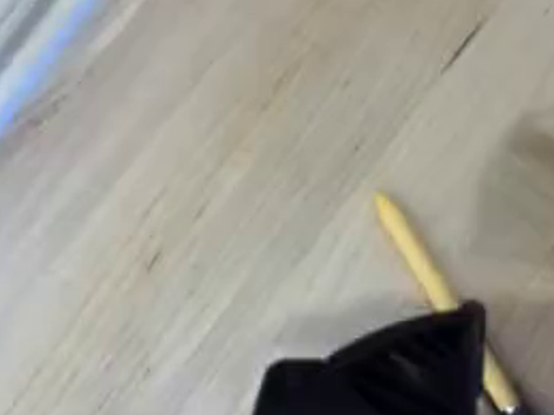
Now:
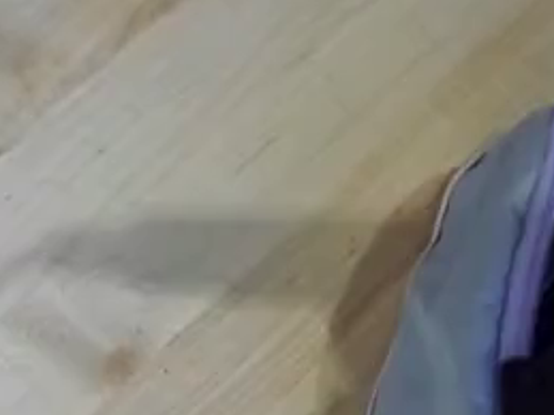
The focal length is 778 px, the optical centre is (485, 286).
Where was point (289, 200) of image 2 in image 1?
out of view
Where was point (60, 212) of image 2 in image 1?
[530, 60]
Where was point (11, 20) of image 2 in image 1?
out of view
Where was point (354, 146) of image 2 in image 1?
out of view
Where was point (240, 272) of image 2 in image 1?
out of view
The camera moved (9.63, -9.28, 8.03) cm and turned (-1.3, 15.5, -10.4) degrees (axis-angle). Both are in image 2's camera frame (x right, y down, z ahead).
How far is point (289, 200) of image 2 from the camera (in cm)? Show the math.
Match in image 1: out of view, so can't triangulate
Estimated depth ≈ 30.9 cm
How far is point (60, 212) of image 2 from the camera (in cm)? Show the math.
Match in image 1: (530, 60)
Lens distortion: small
Corrected for the turn = (530, 60) rotated by (1.3, -15.5, 10.4) degrees = (361, 30)
Parallax in x = 361 - 60 = 301 px
Pixels from centre = 361 - 485 = -124 px
Depth = (focal length · move right - pixels from centre · move ahead) / parallax = (778 · 9.63 - (-124) · 8.03) / 301 = (7492.14 - (-995.72)) / 301 = 8487.86 / 301 = 28.2 cm
